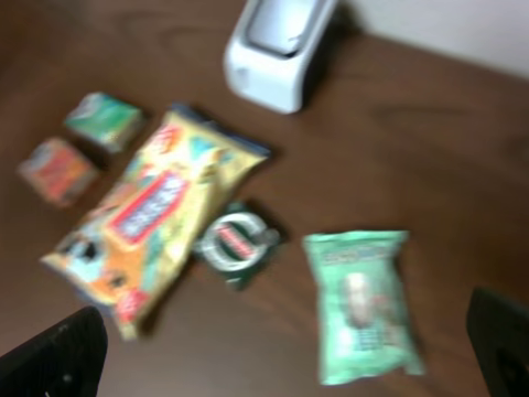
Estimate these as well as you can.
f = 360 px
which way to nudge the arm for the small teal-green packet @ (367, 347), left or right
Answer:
right
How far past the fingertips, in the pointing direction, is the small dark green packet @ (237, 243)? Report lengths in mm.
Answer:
around 214 mm
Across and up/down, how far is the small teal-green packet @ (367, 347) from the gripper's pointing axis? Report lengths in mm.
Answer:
72 mm to the right, then 151 mm down
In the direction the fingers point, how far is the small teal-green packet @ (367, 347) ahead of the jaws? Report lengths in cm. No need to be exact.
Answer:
around 13 cm
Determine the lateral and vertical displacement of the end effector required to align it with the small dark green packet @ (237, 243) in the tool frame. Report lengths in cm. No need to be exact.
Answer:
4 cm to the left, then 11 cm down
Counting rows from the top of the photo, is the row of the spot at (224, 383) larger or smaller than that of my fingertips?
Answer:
larger
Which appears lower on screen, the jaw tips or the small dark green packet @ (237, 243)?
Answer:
the jaw tips
